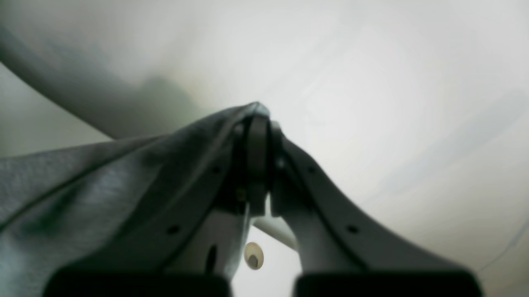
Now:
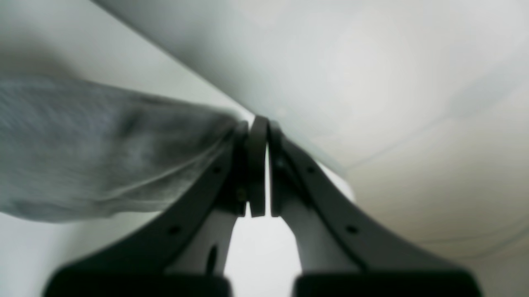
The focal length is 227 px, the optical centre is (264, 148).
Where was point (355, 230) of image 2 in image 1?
on the gripper
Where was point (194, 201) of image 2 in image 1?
on the gripper
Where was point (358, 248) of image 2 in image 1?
on the gripper
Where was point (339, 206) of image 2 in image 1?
on the gripper
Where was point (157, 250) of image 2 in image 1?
on the gripper
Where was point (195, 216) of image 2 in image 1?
on the gripper
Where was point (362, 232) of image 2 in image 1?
on the gripper
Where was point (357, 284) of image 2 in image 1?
on the gripper
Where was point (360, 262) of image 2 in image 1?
on the gripper
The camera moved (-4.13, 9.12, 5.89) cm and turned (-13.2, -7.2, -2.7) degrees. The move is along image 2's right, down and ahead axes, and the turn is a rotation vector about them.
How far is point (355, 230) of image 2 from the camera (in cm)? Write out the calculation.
Same point in image 1: it moves with the camera, so can't triangulate
Depth by eye ≈ 5.9 cm
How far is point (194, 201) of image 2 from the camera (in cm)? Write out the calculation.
Same point in image 1: it moves with the camera, so can't triangulate
Depth by eye ≈ 6.9 cm
